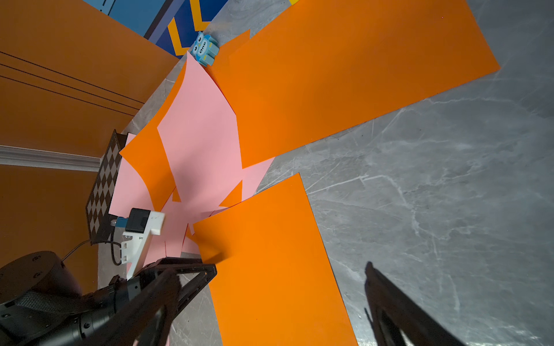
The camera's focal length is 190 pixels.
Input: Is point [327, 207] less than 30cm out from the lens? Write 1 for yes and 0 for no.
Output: 1
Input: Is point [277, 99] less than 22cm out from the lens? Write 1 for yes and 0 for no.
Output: 0
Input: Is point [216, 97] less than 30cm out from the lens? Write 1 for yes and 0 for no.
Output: 0
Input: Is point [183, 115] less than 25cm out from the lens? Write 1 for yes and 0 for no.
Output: 0
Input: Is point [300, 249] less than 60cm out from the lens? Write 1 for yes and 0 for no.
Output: 1
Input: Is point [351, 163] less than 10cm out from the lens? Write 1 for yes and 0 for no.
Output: 0
